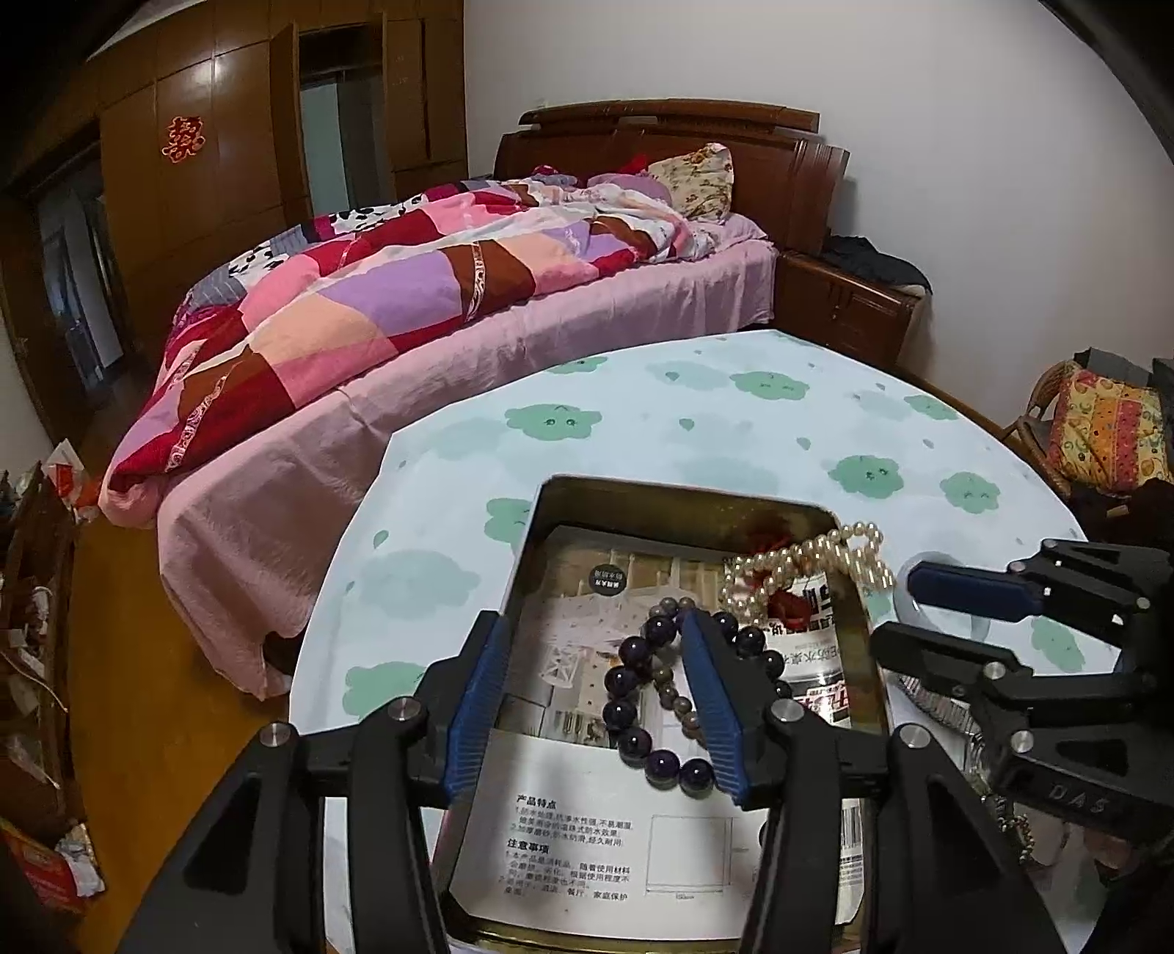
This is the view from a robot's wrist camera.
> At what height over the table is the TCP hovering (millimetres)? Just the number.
65
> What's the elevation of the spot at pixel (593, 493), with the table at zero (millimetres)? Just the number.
29
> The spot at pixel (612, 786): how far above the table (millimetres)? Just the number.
0
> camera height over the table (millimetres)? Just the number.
182
